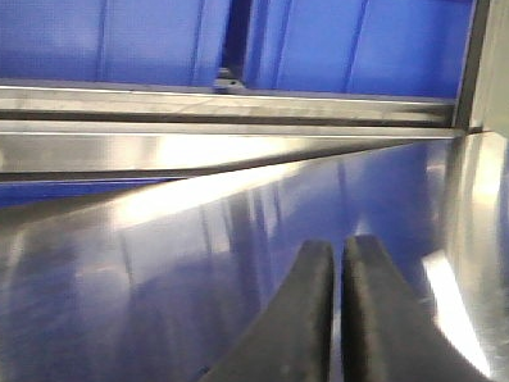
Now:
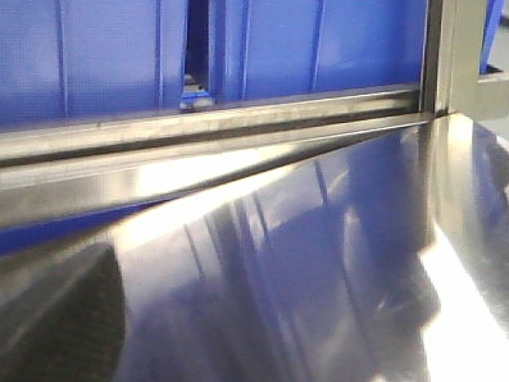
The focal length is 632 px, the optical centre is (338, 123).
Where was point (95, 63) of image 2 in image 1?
[135, 32]
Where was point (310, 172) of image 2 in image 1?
[333, 168]
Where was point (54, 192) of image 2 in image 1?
[77, 151]
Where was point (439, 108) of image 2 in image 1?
[473, 125]
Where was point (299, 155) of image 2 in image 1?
[325, 151]
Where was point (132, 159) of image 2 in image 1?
[159, 129]
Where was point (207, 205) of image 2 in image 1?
[224, 185]
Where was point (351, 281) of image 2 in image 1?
hidden
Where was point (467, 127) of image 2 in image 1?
[500, 145]
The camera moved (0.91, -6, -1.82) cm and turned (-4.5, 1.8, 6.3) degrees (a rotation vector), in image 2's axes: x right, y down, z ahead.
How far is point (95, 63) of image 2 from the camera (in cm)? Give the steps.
In image 1: (135, 32)
Lens distortion: small
Without the rotation = (135, 32) rotated by (4.5, -1.8, -6.3) degrees = (98, 4)
Disparity in y = 4 − 63 = -59 px
Pixels from centre = 4 − 123 = -119 px
Depth = (focal length × move down − pixels from centre × move ahead) ÷ disparity = (632 × (-6) − (-119) × (-1.82)) ÷ (-59) = (-3792 − 216.58) ÷ (-59) = -4008.58 ÷ (-59) = 67.9 cm
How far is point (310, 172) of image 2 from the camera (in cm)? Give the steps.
In image 1: (333, 168)
Lens distortion: small
Without the rotation = (333, 168) rotated by (4.5, -1.8, -6.3) degrees = (315, 120)
Disparity in y = 120 − 172 = -52 px
Pixels from centre = 120 − 123 = -3 px
Depth = (focal length × move down − pixels from centre × move ahead) ÷ disparity = (632 × (-6) − (-3) × (-1.82)) ÷ (-52) = (-3792 − 5.46) ÷ (-52) = -3797.46 ÷ (-52) = 73.0 cm
